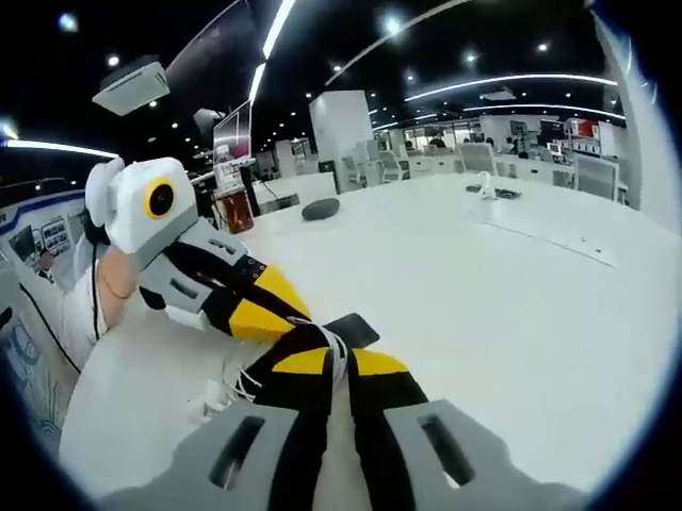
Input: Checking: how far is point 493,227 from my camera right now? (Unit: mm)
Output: 266 millimeters
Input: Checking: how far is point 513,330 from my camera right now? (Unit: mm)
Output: 110 millimeters
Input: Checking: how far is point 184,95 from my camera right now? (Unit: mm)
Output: 2323 millimeters
